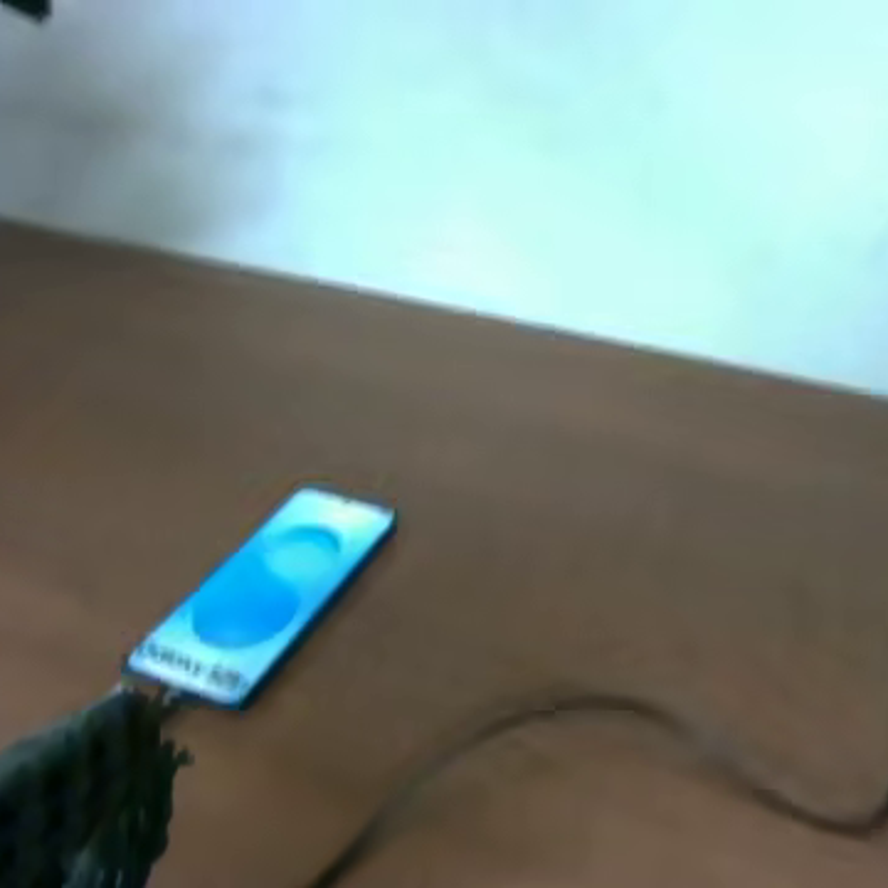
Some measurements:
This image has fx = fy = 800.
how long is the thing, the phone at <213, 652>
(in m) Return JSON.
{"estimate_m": 0.154}
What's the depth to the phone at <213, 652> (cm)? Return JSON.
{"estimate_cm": 40.8}
